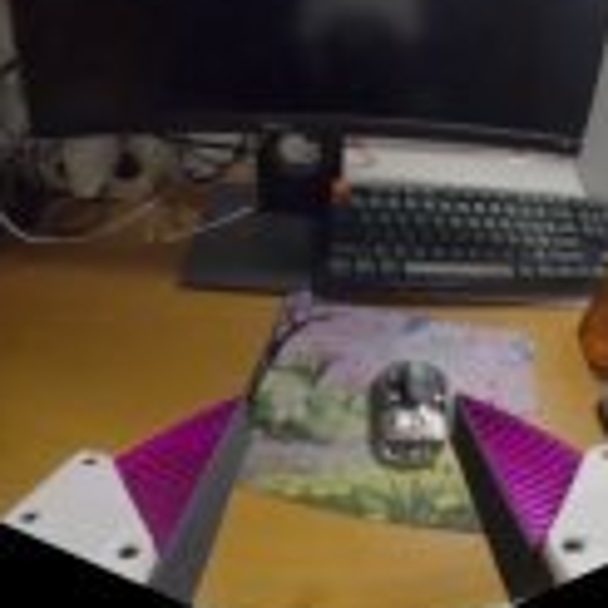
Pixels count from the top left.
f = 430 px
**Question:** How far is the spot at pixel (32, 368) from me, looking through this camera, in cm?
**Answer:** 40.4 centimetres

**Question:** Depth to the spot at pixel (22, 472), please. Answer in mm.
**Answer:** 326 millimetres

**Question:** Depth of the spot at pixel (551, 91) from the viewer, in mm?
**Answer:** 287 millimetres

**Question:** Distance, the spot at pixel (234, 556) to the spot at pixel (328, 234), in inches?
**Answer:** 12.8 inches

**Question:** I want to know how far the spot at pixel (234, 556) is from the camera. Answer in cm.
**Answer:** 29.6 centimetres

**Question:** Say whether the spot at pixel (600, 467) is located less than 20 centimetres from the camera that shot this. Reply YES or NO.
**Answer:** YES

